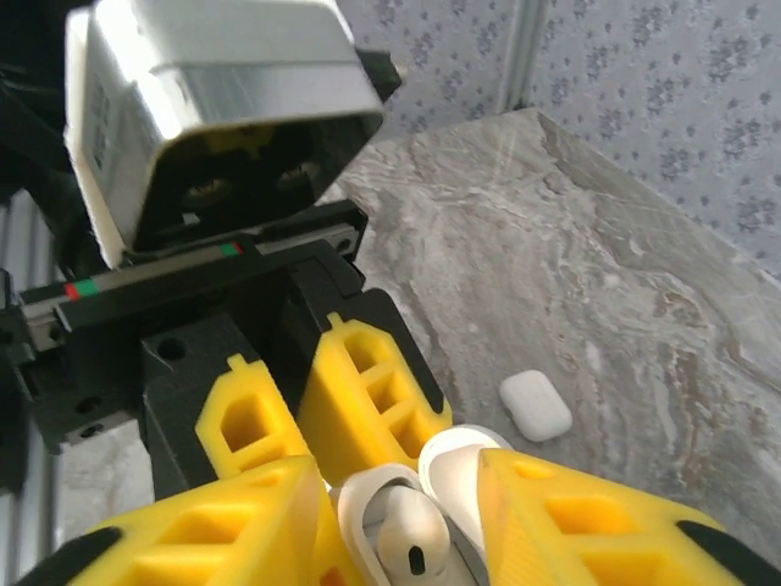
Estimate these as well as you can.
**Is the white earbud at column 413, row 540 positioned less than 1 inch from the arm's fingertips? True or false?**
true

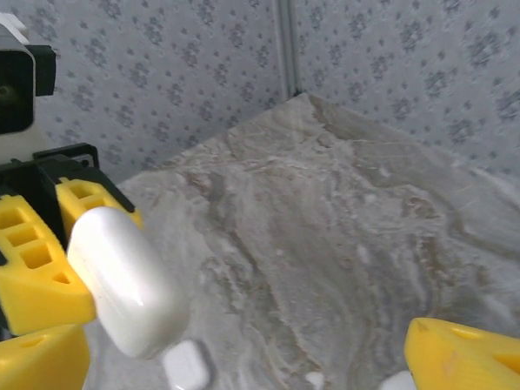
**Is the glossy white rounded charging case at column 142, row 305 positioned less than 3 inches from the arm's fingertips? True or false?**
true

